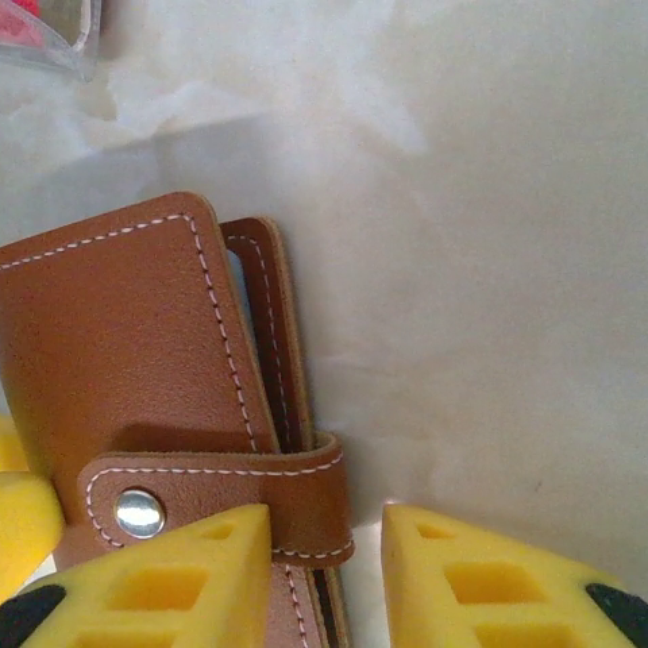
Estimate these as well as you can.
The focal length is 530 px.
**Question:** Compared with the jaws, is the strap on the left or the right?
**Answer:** The strap? left.

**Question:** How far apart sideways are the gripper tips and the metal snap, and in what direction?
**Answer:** Just about 3.4 centimetres to the left.

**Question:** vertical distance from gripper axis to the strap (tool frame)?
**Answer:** I'd say 1.1 centimetres up.

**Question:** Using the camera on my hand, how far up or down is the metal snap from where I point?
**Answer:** 0.3 centimetres up in the tool frame.

